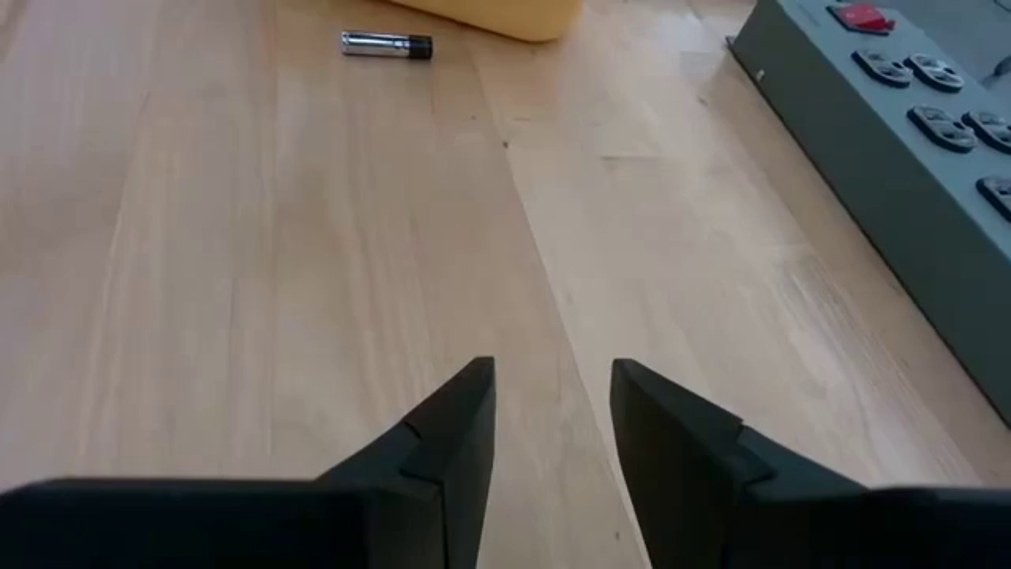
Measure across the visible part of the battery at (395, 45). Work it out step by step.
Real span ≈ 4.2 cm
Edge pixels: (341, 42), (432, 48)
Apparent span = √((432 − 341)² + (48 − 42)²) = 91 px
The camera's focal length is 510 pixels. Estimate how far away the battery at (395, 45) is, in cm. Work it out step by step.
Distance from the camera = focal length × real span ÷ apparent span = 510 × 4.2 ÷ 91 = 23.5 cm
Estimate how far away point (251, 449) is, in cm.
13.3
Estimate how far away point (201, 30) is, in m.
0.227
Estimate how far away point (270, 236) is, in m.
0.173
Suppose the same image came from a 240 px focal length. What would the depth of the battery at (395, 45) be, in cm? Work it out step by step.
Distance from the camera = focal length × real span ÷ apparent span = 240 × 4.2 ÷ 91 = 11.1 cm
